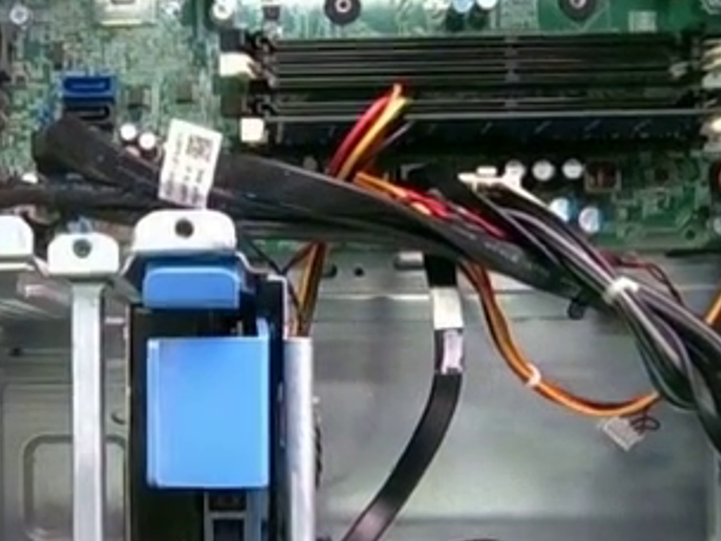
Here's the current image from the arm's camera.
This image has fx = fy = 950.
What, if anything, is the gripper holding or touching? No gripper is visible
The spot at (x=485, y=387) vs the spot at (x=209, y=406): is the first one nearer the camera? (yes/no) No
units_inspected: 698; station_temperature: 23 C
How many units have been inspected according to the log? 698 units
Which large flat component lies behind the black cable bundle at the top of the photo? A green circuit board
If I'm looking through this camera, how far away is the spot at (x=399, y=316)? 32.3 cm
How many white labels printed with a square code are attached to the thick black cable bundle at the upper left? There is one such label on the cable bundle.
